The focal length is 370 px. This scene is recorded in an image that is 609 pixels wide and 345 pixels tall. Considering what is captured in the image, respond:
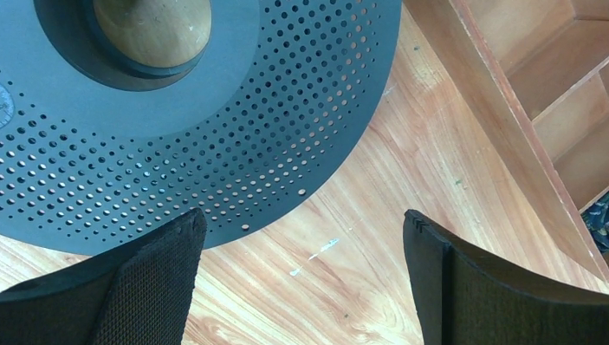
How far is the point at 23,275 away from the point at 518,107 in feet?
0.982

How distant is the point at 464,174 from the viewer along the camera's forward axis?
0.869 feet

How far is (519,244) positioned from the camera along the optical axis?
0.306m

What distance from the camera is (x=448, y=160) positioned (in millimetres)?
257

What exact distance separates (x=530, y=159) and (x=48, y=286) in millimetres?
241

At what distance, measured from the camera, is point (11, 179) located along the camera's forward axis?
14.0 cm

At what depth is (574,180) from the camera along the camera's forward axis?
9.92 inches

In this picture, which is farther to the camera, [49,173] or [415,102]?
[415,102]

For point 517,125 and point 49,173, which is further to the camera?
point 517,125

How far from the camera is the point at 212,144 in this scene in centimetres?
15.1

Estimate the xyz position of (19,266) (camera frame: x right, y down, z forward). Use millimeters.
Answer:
(-167, 55, 224)

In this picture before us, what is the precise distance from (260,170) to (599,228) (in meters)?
0.245

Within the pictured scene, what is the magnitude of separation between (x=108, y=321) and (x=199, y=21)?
15.4cm

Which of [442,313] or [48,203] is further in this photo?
[48,203]

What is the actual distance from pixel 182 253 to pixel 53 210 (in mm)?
64

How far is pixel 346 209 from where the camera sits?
0.838 feet

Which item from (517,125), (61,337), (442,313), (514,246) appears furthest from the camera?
(514,246)

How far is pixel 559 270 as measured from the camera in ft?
1.085

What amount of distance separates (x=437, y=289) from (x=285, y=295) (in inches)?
7.35

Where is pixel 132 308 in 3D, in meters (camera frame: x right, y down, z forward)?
(-0.042, 0.033, 0.092)

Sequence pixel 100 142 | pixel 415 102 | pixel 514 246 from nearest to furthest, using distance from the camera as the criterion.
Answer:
pixel 100 142
pixel 415 102
pixel 514 246

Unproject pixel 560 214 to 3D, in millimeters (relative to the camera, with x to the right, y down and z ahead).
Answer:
(176, 29, 247)

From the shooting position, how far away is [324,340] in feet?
0.992
